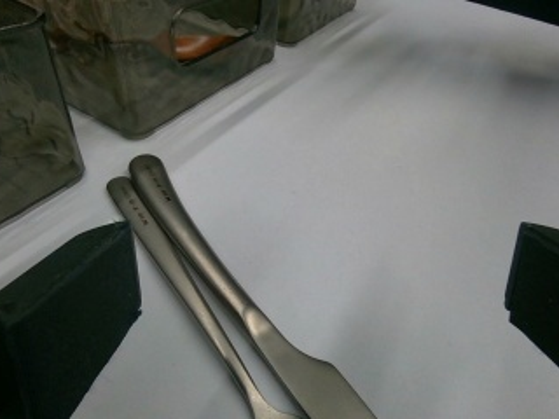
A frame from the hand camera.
Q: At what distance from the camera does the butter knife at pixel (224, 288) appear?
A: About 6.0 inches.
Q: Quick check: how far is the butter knife at pixel (224, 288) from the spot at pixel (238, 370)?
A: Approximately 1.3 inches.
Q: Does the spot at pixel (238, 370) lie farther from the camera than the spot at pixel (158, 198)? Write 1 for yes and 0 for no.
A: 0
Q: the depth at the spot at pixel (280, 311)?
A: It's about 6.0 inches away.
Q: I want the one farther from the camera, the spot at pixel (220, 194) or the spot at pixel (376, 91).
A: The farther one is the spot at pixel (376, 91).
Q: Please report the distance between the lens and the spot at pixel (194, 175).
A: 8.0 inches.
Q: What's the range from the camera to the spot at pixel (177, 131)?
A: 8.9 inches or so.
Q: Estimate, in the real 3D scene, the distance from the spot at pixel (177, 131) to the spot at pixel (220, 194).
A: Around 2.3 inches, point to point.
